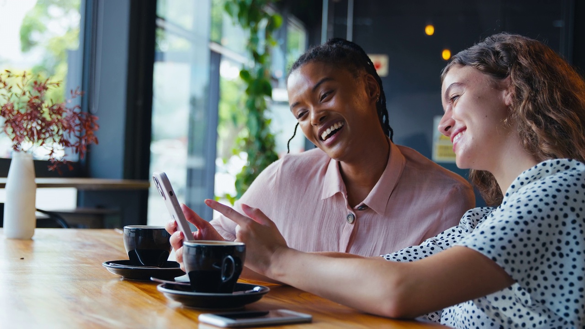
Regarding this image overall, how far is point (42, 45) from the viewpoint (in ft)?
11.1

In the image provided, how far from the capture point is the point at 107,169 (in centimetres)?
387

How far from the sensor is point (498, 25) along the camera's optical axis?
4.03 m

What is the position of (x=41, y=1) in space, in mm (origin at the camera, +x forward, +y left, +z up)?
(3365, 1411, 918)

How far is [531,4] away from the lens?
4.09m

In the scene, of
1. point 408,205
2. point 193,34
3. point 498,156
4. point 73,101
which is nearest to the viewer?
point 498,156

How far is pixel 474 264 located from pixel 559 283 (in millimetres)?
176

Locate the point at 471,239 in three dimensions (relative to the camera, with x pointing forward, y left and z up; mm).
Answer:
(979, -293, -122)

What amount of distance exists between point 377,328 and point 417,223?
0.88 metres

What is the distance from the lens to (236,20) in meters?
4.77

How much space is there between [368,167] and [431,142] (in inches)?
96.6

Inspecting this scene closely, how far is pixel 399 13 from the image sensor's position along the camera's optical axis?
4348 mm

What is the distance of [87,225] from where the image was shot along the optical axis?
3.09 meters

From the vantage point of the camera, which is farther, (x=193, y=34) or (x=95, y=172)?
(x=193, y=34)

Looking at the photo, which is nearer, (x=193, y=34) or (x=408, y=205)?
(x=408, y=205)

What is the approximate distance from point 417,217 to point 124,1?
2811mm

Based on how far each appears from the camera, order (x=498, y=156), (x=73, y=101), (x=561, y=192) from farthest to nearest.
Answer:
(x=73, y=101)
(x=498, y=156)
(x=561, y=192)

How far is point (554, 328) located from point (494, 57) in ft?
1.92

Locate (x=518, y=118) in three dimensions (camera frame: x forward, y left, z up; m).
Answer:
(1.21, -0.46, 0.09)

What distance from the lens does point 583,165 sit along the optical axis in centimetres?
106

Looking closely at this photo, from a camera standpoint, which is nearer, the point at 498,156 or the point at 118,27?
the point at 498,156

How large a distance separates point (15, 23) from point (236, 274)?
108 inches

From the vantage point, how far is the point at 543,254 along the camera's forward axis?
1.00 metres
